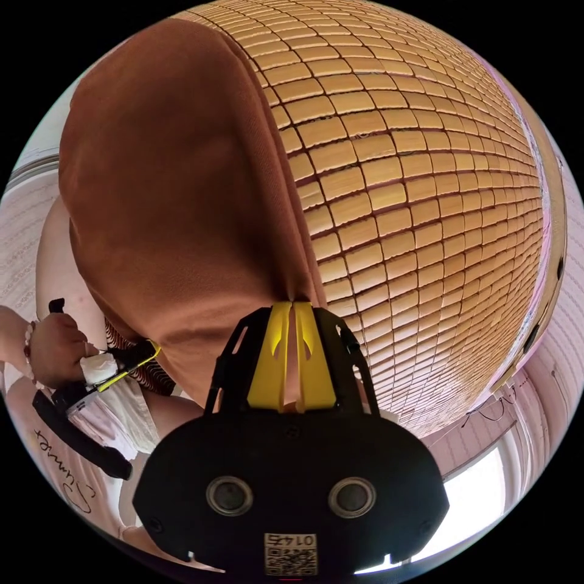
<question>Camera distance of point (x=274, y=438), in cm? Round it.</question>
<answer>4 cm.</answer>
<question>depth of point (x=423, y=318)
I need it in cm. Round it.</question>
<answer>It's roughly 21 cm from the lens.</answer>
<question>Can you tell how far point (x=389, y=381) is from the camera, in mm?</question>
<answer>Point (x=389, y=381) sits about 274 mm away.</answer>
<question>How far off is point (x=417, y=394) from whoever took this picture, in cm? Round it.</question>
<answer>Approximately 32 cm.</answer>
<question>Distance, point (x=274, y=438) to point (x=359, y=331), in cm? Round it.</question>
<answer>20 cm or so.</answer>
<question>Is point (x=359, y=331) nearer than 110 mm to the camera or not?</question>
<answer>Nope.</answer>
